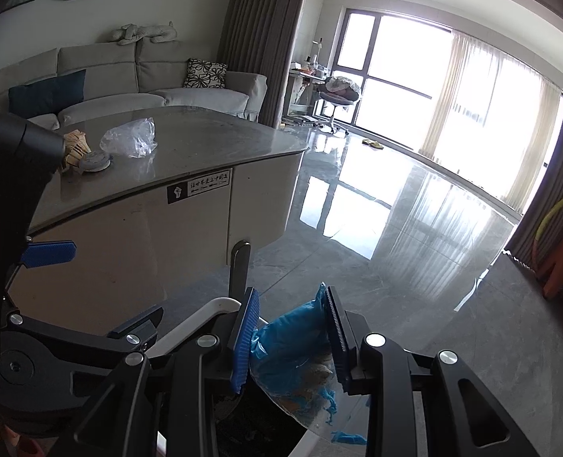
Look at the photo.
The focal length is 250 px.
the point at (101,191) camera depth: 0.8 feet
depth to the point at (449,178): 9.0 feet
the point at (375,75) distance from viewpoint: 10.1 feet
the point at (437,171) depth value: 9.4 feet
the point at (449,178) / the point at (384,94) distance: 5.3 feet
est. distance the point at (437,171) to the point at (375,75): 5.8 feet
